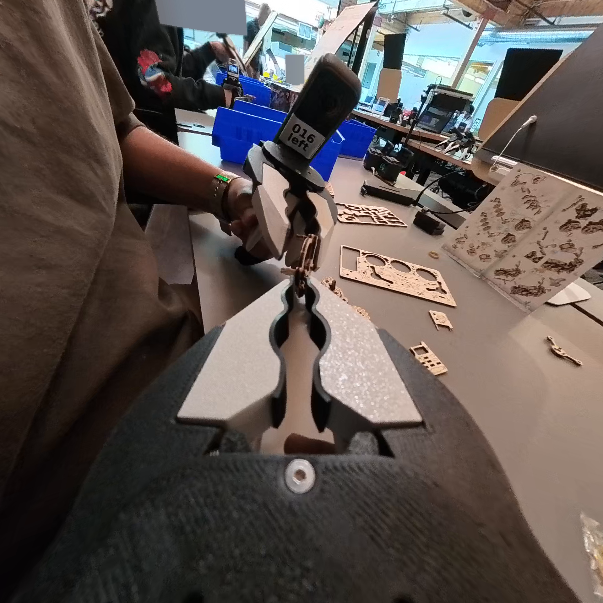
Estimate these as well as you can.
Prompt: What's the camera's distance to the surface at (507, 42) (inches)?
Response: About 190.1 inches

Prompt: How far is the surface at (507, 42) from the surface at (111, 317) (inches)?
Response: About 311.8 inches

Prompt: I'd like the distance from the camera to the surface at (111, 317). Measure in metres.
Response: About 0.177 metres

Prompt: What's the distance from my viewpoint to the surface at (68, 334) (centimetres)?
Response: About 12.4 centimetres

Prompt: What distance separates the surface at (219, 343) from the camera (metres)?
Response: About 0.087 metres

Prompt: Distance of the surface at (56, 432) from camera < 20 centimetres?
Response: Yes

